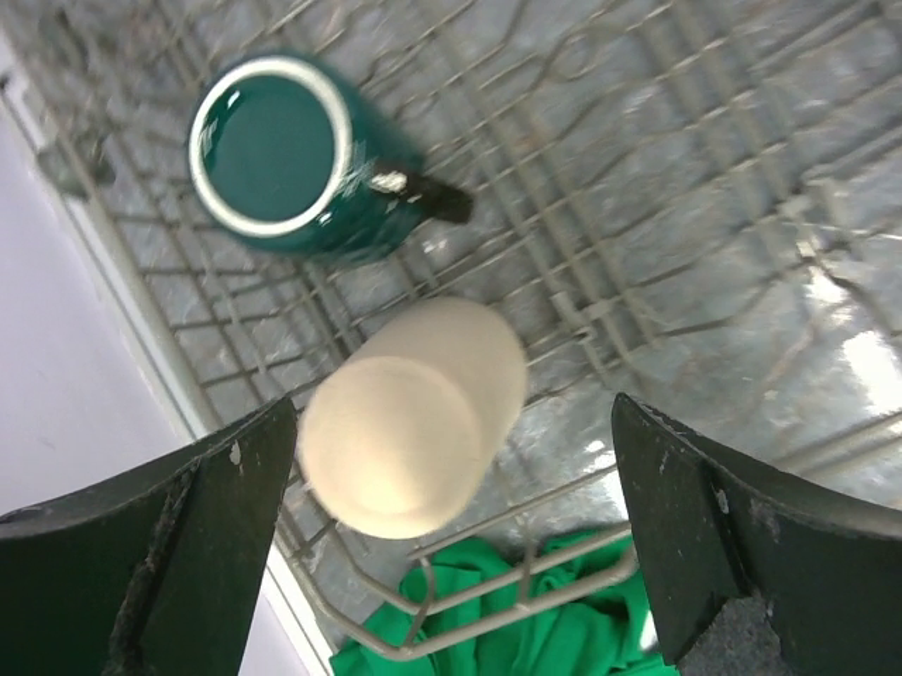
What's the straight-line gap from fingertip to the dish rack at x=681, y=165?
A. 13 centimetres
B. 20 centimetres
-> B.
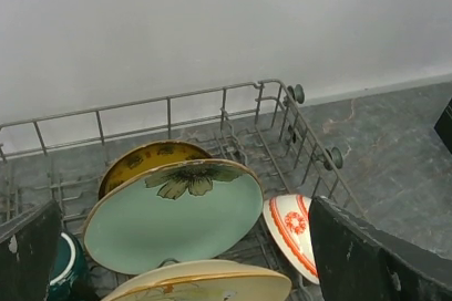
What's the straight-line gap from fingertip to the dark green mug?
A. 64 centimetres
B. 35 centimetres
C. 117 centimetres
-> B.
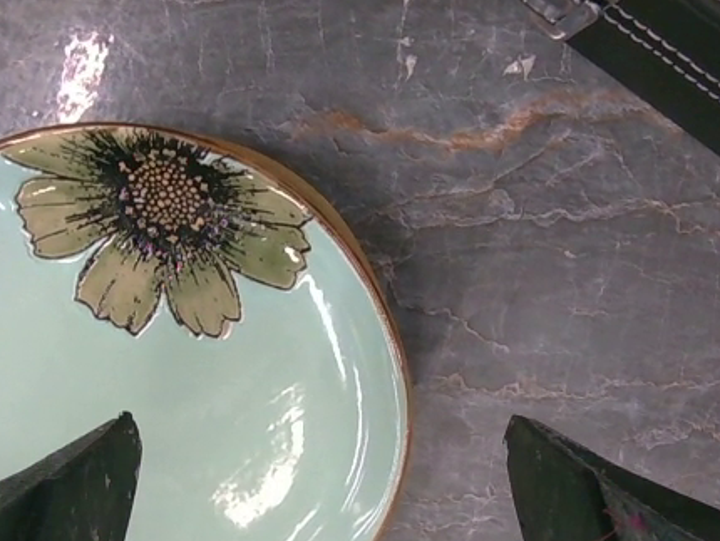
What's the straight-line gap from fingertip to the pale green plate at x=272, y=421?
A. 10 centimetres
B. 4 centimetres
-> A.
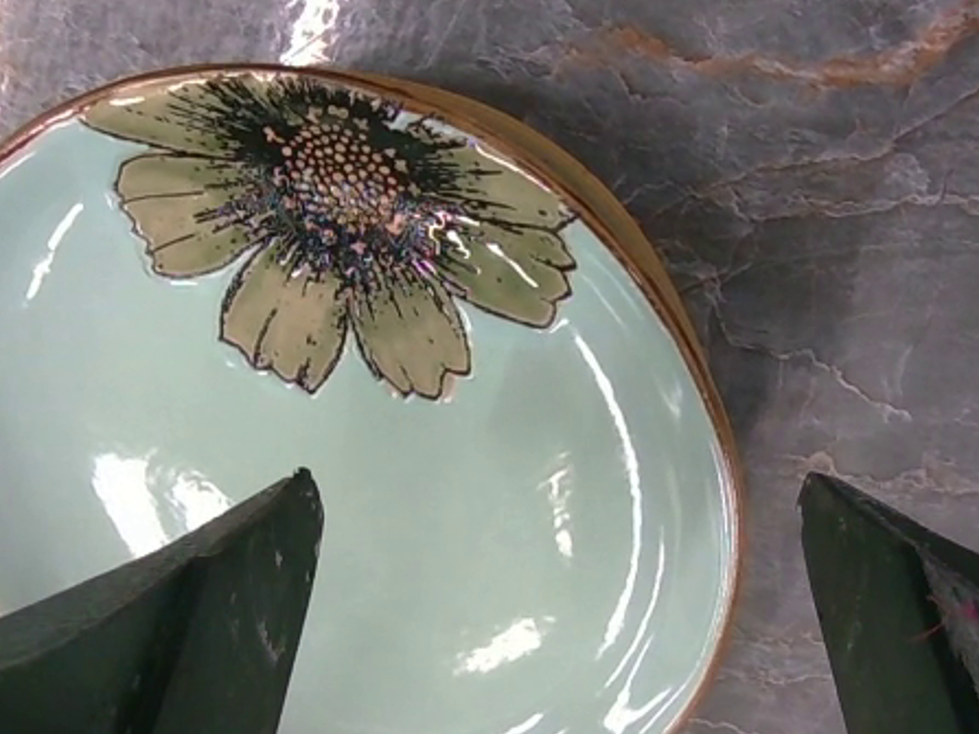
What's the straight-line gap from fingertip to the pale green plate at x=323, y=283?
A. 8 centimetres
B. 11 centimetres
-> A.
